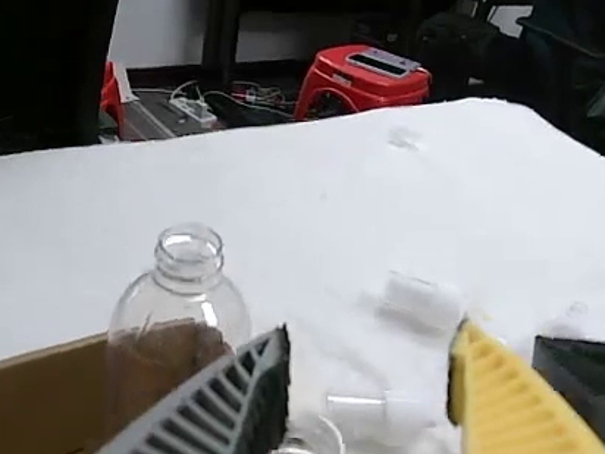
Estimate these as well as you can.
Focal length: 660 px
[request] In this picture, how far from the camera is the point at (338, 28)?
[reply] 93.2 inches
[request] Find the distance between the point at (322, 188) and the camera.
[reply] 17.7 inches
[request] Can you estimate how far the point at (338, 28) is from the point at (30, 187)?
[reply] 83.2 inches
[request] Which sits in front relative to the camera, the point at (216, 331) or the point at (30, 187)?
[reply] The point at (216, 331)
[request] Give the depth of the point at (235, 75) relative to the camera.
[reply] 88.9 inches
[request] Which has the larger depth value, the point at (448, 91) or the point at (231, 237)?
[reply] The point at (448, 91)
